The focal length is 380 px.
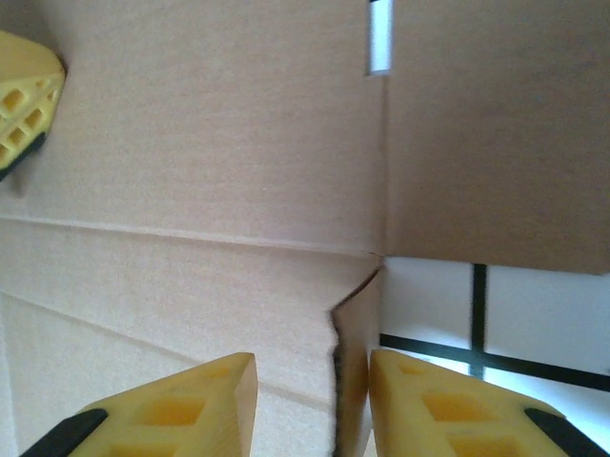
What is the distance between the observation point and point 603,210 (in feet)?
0.272

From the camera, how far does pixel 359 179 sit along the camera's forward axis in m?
0.112

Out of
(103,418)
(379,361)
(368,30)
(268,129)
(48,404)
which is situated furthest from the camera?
(48,404)

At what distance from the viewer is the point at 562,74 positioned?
0.274 ft

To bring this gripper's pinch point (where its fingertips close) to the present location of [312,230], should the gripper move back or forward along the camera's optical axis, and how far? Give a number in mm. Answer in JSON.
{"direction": "forward", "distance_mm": 30}

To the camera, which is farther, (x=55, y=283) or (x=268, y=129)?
(x=55, y=283)

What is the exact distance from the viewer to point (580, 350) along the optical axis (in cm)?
8.8

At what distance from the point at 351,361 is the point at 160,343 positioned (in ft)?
0.396

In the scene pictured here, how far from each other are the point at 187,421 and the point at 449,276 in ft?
0.239

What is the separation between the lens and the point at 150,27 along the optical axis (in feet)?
0.497

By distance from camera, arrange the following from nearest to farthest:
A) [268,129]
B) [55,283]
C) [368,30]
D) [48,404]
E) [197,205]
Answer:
[368,30] < [268,129] < [197,205] < [55,283] < [48,404]

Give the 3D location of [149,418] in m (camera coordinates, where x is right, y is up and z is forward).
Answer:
(-0.028, -0.033, 0.067)

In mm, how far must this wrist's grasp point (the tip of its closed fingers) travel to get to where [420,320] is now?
35

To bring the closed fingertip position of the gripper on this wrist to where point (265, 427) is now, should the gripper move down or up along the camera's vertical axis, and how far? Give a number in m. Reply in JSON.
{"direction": "down", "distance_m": 0.040}

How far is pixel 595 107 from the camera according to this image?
8.1cm

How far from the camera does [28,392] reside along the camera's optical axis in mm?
256

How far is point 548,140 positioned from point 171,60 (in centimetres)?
13.4

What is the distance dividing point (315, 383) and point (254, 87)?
10.4cm

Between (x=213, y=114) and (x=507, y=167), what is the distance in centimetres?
10.0

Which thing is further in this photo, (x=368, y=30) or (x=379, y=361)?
(x=368, y=30)

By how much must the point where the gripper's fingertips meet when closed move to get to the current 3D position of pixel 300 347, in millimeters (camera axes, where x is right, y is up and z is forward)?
(-3, -5, 37)

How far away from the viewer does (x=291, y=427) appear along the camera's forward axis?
0.137 m

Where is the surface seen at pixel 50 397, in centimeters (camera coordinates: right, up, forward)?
(-16.3, -10.6, 23.9)

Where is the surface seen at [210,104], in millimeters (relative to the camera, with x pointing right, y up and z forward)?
(-35, 48, 139)

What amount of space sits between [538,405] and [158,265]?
14.7 centimetres

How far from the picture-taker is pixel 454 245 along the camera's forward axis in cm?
10.0

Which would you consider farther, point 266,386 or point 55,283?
point 55,283
